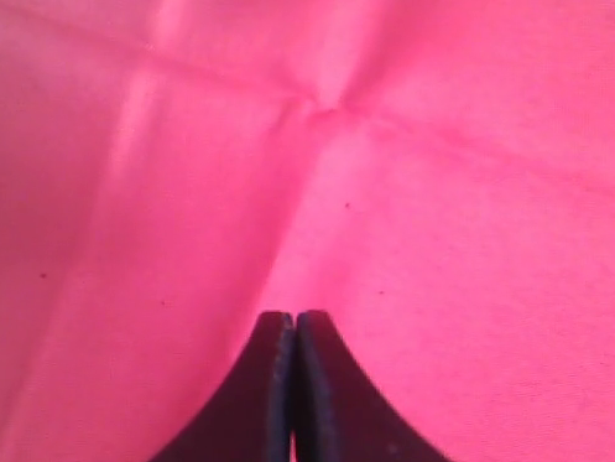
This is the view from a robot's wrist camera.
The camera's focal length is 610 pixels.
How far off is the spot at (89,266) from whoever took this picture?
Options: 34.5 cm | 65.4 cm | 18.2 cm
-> 18.2 cm
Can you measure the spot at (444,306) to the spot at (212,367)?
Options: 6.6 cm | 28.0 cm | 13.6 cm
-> 6.6 cm
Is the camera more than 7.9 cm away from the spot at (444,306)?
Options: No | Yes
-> Yes
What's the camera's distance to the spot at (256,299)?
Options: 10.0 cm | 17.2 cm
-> 17.2 cm
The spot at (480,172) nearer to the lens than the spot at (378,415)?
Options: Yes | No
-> No
